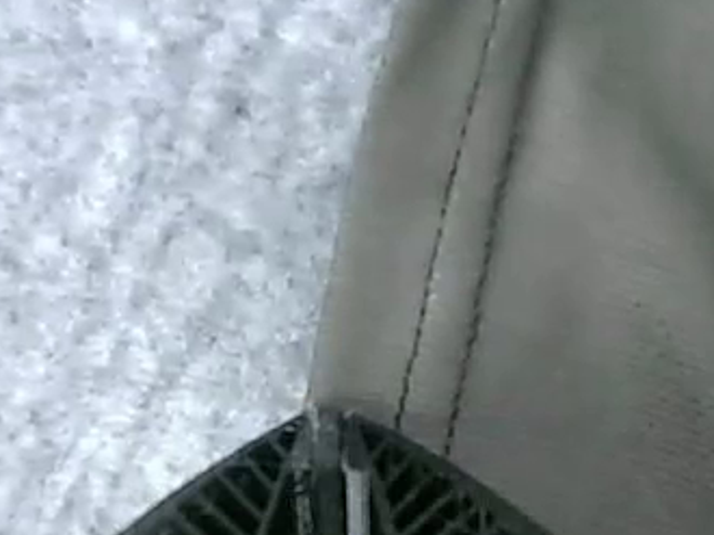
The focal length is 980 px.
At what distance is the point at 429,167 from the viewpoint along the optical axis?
121 millimetres

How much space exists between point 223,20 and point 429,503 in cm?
6.2

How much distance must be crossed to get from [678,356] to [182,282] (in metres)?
0.064

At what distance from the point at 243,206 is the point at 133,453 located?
3.6cm

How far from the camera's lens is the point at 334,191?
0.404ft

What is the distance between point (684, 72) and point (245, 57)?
0.176 ft

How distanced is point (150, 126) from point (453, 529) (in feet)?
0.202

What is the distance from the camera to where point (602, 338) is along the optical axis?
124 millimetres

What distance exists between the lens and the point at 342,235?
4.82 inches

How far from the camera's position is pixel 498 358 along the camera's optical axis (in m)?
0.125

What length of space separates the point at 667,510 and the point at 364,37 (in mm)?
71

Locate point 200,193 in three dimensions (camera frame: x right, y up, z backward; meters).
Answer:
(-0.020, 0.009, -0.124)

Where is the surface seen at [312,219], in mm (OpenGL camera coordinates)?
(-6, 6, -124)

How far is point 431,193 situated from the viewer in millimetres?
121

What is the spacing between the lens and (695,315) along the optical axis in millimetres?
122

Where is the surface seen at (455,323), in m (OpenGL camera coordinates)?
(0.012, -0.007, -0.124)

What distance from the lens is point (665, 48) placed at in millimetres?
118

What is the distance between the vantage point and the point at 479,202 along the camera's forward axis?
121mm
